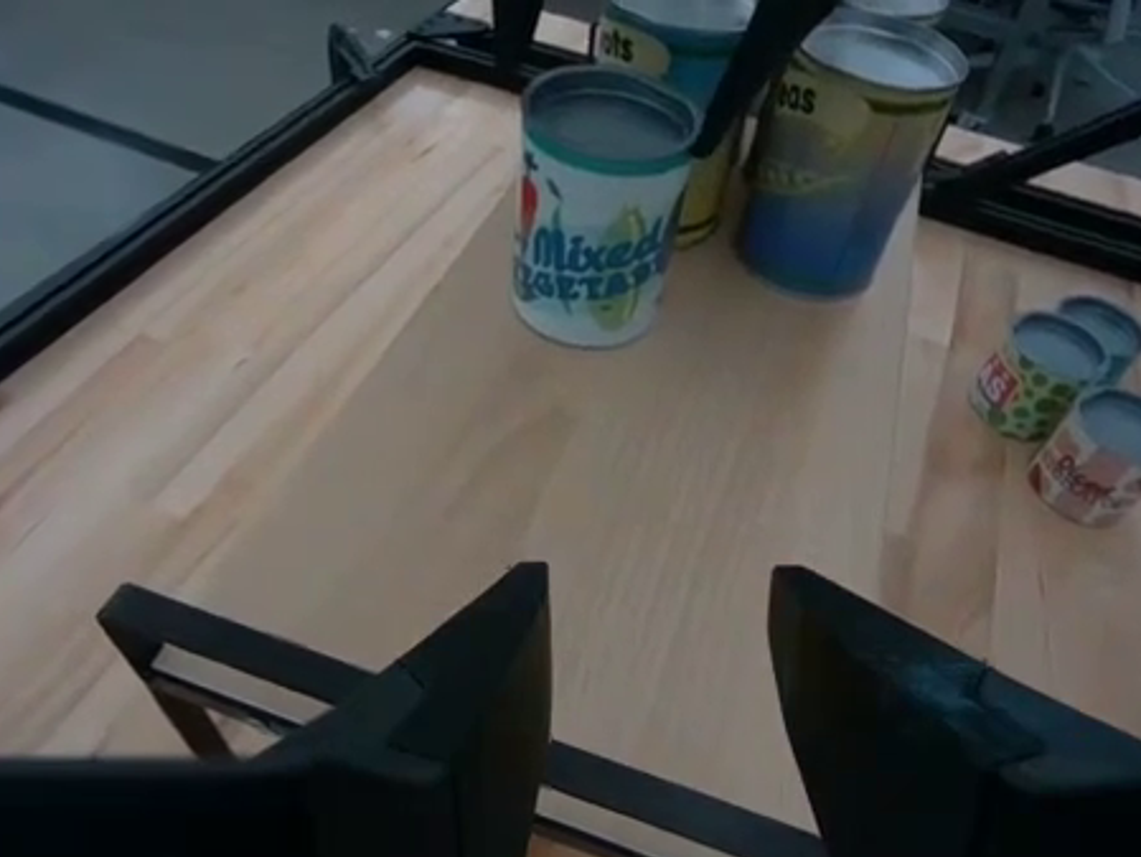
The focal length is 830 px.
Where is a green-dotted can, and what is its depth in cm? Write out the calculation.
Position in the image: (1045, 364)
Edge pixels: (992, 423), (1079, 326)
Size in pixels = sqrt((1079 - 992)^2 + (423 - 326)^2) = 130 px
Actual size ≈ 8.3 cm
Depth = focal length * actual size / size in pixels = 830 * 8.3 / 130 = 53.0 cm
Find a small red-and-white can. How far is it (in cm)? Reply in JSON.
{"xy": [1114, 448], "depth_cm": 46.5}
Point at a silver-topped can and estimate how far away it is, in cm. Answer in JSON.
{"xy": [1104, 316], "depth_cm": 58.4}
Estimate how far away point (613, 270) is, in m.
0.311
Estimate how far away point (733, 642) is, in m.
0.254
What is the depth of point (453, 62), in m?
0.776
